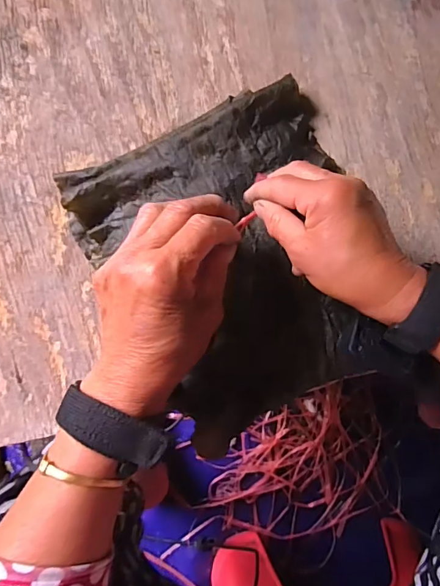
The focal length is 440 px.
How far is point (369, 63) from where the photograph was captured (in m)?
0.369

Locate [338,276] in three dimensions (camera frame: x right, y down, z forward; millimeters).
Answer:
(78, -11, 265)

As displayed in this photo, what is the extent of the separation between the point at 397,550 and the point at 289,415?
0.269 m

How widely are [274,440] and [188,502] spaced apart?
0.545ft

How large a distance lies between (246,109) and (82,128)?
137 mm

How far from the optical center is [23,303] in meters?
0.374

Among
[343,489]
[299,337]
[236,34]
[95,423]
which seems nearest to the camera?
[95,423]

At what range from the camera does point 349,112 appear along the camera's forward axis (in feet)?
1.202

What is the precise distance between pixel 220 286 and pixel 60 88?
0.230 meters

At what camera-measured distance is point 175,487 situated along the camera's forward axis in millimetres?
734

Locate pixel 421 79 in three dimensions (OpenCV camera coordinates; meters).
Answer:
(0.188, -0.195, 0.366)

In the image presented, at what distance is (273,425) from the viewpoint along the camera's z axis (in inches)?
28.57

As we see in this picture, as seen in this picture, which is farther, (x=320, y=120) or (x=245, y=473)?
(x=245, y=473)

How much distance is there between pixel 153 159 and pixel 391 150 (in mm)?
201

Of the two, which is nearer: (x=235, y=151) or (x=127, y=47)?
(x=235, y=151)

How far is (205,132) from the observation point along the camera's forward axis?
345mm

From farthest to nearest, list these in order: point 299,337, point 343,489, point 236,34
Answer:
1. point 343,489
2. point 236,34
3. point 299,337

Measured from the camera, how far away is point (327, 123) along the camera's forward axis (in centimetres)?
36.7

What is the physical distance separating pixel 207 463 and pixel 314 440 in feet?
0.581

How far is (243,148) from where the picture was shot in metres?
0.345

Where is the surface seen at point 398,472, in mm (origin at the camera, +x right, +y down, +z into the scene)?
(315, 303, 709)

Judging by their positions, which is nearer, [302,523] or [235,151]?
[235,151]

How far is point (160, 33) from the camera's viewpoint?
0.384 metres
